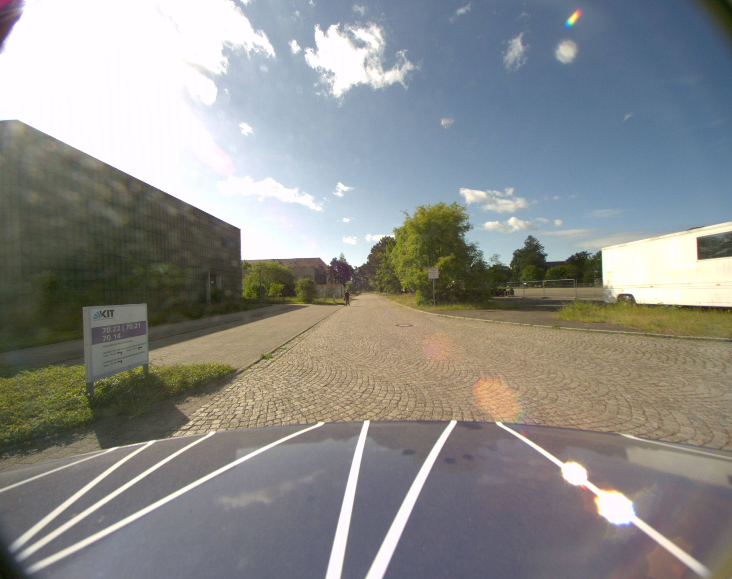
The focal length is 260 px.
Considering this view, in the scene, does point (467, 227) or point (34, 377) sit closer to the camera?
point (34, 377)

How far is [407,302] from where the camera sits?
978 inches

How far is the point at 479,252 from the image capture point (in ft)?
65.4

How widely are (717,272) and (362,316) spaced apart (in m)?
15.7

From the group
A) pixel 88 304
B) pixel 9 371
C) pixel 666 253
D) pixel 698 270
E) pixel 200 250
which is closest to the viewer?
pixel 9 371

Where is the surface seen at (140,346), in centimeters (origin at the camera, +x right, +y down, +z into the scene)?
(-372, 89, 422)

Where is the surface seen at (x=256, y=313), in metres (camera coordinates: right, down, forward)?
(-8.18, 1.57, 18.97)

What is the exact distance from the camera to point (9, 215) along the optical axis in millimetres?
12825

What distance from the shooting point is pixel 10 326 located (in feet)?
32.9

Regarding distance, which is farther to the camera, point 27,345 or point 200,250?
point 200,250

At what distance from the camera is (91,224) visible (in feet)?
53.0

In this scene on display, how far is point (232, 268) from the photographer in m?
32.9

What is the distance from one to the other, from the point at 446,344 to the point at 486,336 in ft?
7.22

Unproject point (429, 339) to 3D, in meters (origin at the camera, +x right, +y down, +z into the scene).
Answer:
(2.07, 1.58, 8.59)

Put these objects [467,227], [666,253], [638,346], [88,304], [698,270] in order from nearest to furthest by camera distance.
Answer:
[638,346] → [698,270] → [666,253] → [88,304] → [467,227]

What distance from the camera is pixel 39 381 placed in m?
4.44

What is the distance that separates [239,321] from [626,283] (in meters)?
21.4

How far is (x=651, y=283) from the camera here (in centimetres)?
1275

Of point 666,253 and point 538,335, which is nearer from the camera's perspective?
point 538,335

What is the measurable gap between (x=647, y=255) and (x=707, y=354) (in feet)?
30.8

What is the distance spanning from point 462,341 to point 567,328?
15.0ft

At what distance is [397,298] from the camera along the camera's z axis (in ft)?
112

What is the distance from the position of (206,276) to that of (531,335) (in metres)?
29.6
